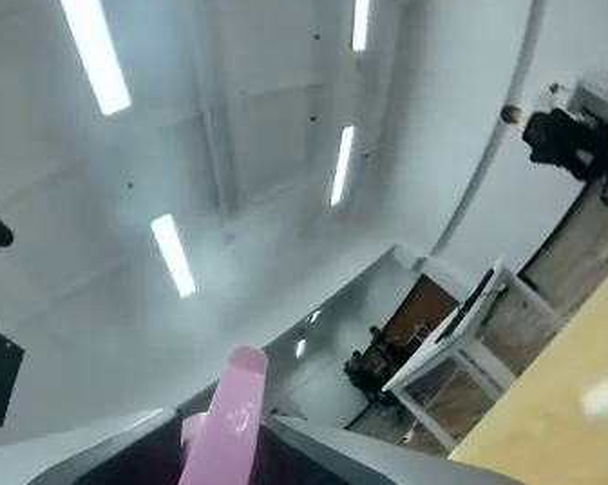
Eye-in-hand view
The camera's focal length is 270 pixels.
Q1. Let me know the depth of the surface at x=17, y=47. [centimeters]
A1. 134.6

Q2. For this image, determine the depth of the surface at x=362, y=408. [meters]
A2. 5.767

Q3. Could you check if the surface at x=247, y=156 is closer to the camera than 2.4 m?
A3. no

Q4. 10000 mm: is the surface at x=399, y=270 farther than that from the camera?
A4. no

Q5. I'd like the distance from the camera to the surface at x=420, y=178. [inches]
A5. 218.4

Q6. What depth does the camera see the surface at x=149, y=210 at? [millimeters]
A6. 3401

